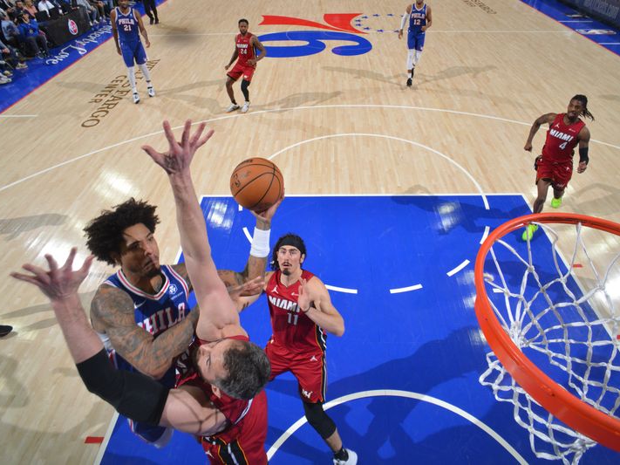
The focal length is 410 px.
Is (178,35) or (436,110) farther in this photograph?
(178,35)

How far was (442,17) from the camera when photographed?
14.5m

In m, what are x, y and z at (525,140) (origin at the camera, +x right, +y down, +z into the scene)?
(4.04, -1.73, 7.59)

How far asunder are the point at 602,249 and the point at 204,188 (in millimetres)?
5714

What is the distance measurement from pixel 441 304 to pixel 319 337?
1.99 m

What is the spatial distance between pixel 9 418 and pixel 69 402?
1.65ft

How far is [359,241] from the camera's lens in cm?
550

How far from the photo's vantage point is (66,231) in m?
5.78

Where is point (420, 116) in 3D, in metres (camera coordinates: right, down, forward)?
(2.31, -2.41, 8.45)

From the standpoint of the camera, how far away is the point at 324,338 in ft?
10.9

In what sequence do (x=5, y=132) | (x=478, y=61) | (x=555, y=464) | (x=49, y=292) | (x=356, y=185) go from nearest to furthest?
(x=49, y=292)
(x=555, y=464)
(x=356, y=185)
(x=5, y=132)
(x=478, y=61)

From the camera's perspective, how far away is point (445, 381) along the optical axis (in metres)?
3.92

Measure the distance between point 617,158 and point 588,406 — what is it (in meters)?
6.87

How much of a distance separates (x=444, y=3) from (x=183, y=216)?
1790cm

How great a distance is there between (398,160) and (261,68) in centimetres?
562

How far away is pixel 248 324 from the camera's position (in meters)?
4.46

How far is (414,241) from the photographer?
18.0ft

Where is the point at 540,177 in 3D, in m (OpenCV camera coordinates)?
(3.07, -0.73, 5.40)

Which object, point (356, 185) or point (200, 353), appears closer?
point (200, 353)

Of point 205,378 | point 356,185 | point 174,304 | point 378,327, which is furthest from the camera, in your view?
point 356,185

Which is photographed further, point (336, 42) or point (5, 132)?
point (336, 42)

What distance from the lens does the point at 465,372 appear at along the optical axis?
3.99m

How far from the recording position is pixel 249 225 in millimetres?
5802
